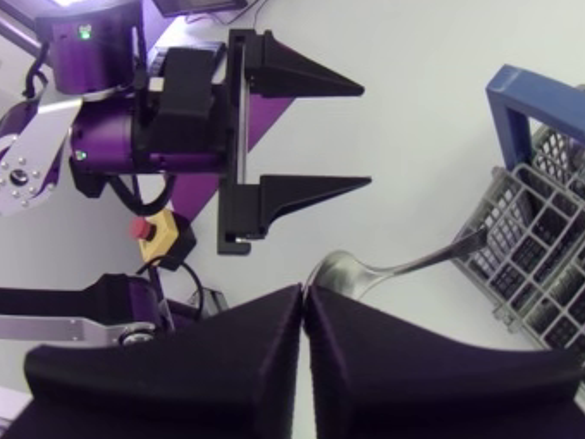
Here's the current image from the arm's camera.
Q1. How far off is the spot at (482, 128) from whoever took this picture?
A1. About 14.2 inches from the camera.

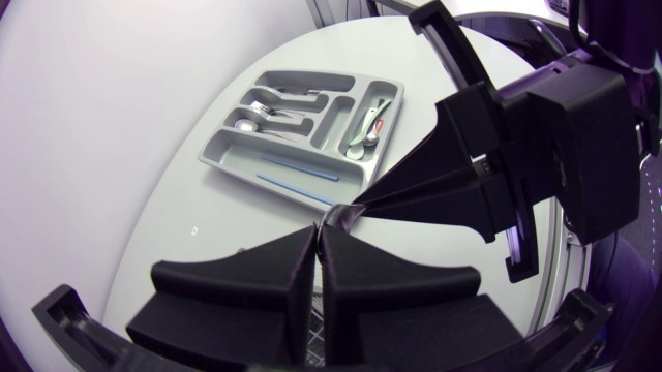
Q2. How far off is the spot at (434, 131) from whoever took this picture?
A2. About 3.6 inches from the camera.

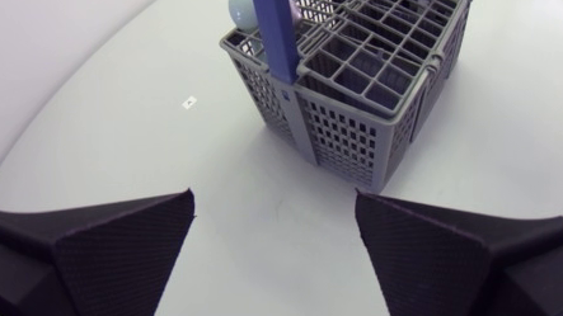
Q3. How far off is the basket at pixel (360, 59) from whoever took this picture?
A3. About 6.6 inches from the camera.

